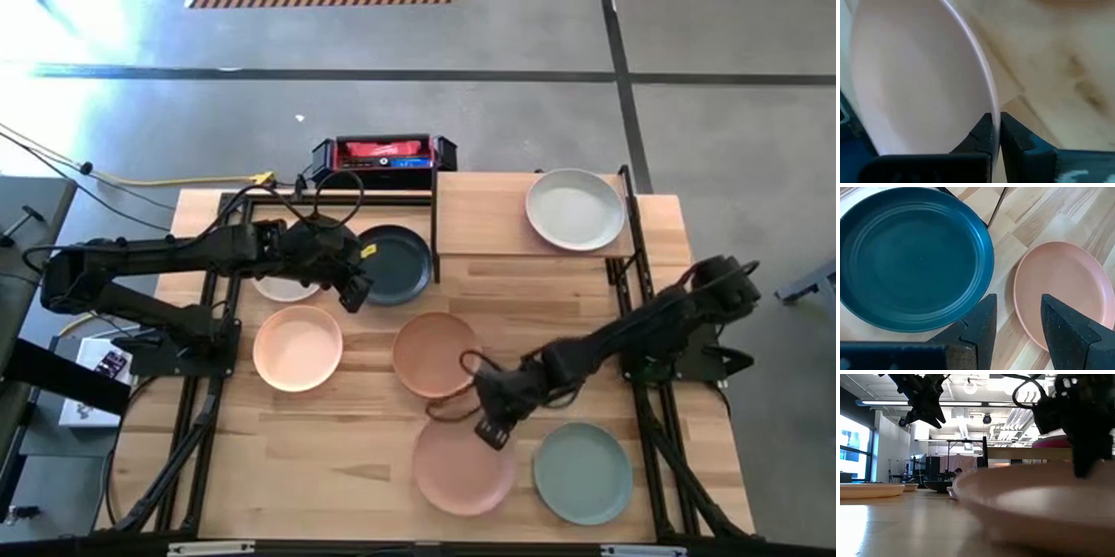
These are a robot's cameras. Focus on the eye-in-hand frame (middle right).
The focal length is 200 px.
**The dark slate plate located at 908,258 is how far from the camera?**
27.4 centimeters

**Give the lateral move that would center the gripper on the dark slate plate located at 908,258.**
Left by 14.1 centimeters

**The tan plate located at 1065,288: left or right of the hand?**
Right

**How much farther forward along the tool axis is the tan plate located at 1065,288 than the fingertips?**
21.8 centimeters

